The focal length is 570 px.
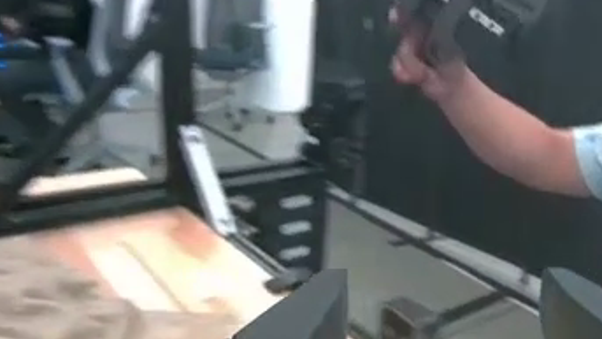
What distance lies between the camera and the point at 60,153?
69.5 cm

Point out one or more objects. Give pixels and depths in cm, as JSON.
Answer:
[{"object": "tan cap", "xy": [7, 334], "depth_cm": 35.4}]

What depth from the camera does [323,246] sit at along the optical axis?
0.928m

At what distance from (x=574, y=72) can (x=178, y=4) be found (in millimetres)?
1665

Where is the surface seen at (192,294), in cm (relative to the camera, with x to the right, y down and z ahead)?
(-10.4, 12.2, 57.5)

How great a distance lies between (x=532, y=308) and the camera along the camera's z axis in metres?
2.099

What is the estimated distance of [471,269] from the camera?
2417mm

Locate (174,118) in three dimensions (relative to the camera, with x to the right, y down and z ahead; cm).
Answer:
(-15.4, -6.3, 75.4)

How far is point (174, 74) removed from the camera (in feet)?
2.409

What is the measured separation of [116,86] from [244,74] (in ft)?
11.867

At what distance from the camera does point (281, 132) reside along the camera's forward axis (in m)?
3.978

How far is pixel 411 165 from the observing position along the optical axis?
9.120 feet

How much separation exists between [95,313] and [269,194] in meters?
0.481

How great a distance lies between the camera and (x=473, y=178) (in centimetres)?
245.7

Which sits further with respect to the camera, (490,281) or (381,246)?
(381,246)

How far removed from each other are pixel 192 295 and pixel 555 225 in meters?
1.933

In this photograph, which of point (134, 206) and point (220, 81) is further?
point (220, 81)
